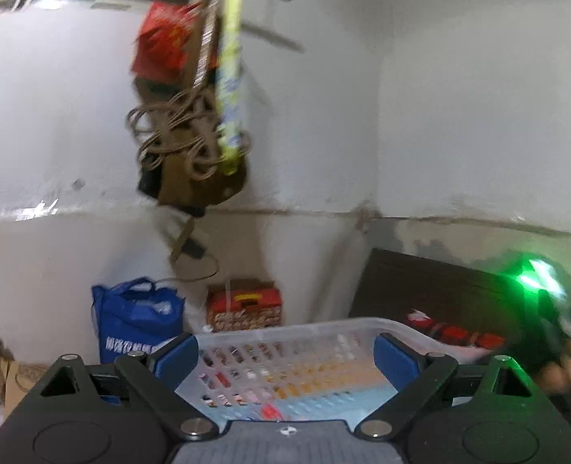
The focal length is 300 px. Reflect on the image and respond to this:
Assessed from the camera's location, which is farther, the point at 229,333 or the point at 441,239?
the point at 441,239

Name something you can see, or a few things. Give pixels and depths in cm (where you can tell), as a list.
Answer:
- wall (299, 135): 110.7 cm
- clear plastic basket (326, 333)

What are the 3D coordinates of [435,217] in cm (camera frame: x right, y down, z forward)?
(60.2, -7.1, 112.1)

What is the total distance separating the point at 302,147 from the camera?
1118mm

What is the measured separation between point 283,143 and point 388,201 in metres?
0.558

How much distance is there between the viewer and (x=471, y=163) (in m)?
0.988

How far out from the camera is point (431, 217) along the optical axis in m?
1.136

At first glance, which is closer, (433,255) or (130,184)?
(130,184)

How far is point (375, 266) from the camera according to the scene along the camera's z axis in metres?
1.288

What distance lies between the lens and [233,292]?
0.999 m

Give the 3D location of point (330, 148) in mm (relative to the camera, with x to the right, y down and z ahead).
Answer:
(179, -342, 1194)

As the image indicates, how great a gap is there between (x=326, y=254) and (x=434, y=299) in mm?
471

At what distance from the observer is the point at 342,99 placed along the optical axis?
3.963 feet

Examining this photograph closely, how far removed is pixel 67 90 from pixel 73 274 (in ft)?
1.766

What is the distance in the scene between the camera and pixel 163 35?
59.8 centimetres

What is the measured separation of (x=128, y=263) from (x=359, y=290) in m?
0.951

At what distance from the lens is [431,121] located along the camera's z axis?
1126mm

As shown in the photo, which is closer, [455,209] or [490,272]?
[490,272]
